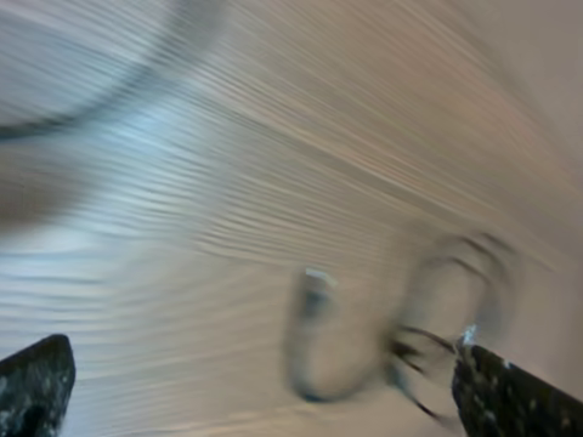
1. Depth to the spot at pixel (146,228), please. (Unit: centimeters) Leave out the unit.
20.4
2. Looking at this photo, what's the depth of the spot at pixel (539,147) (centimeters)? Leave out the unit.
47.1
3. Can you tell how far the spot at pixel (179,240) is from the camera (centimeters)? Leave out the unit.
21.8
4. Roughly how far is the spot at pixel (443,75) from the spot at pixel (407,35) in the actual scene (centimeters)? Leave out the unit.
5.7
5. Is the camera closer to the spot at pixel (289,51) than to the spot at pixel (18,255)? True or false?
false
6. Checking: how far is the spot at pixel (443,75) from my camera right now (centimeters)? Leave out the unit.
32.8
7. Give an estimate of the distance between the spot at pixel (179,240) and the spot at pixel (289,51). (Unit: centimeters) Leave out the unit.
12.8
